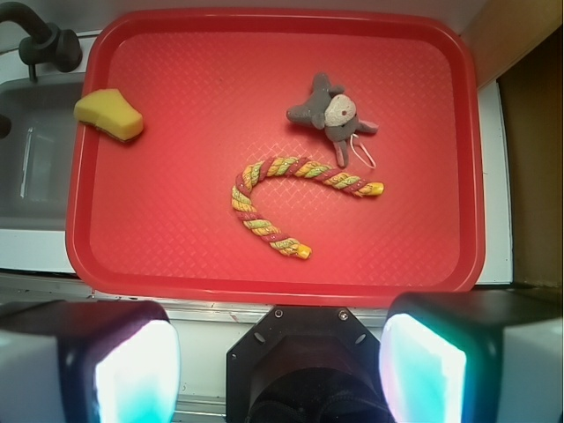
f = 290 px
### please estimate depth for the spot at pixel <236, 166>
32.6 centimeters

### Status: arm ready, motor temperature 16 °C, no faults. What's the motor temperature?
The motor temperature is 16 °C.

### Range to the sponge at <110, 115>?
30.9 centimeters

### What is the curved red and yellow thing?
It is a piece of twisted rope.

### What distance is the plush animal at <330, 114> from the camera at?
30.5 centimeters

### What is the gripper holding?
The gripper isn't holding anything.

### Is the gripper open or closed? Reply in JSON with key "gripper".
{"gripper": "open"}

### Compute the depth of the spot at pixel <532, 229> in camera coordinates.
29.0 centimeters

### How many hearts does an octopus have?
Three hearts

